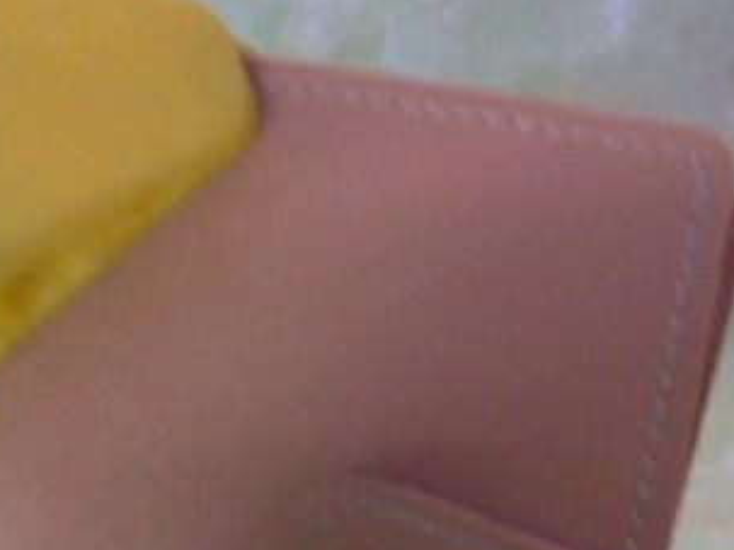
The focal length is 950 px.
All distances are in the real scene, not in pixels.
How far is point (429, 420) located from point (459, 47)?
24.7 centimetres

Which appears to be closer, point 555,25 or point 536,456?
point 536,456

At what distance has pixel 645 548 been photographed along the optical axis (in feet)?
0.28

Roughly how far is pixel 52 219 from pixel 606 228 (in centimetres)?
5.0

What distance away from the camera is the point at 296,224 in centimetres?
9.8

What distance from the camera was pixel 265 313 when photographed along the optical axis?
9.8cm

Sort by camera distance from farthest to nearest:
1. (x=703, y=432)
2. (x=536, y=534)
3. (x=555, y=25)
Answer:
(x=555, y=25), (x=703, y=432), (x=536, y=534)

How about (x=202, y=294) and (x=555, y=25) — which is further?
(x=555, y=25)

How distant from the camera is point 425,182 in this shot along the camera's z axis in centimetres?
9.6

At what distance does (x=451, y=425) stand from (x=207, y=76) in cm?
4.2

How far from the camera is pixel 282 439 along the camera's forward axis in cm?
9.5

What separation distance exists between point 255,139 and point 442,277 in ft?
0.08

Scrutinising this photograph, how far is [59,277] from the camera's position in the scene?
0.10 metres

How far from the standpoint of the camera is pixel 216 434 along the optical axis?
97 mm

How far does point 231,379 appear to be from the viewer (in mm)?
98

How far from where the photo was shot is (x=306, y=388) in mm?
96

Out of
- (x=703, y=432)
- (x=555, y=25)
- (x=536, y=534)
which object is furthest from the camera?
(x=555, y=25)

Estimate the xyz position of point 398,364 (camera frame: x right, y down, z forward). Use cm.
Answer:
(0.3, 0.9, 9.4)

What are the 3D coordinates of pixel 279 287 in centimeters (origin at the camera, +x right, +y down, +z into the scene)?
(-0.8, 0.1, 9.8)

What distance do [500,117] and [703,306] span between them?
0.03 meters

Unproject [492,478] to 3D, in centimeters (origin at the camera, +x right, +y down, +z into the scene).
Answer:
(1.2, 2.0, 9.0)

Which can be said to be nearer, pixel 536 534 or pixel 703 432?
pixel 536 534

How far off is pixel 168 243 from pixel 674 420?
5.4 cm
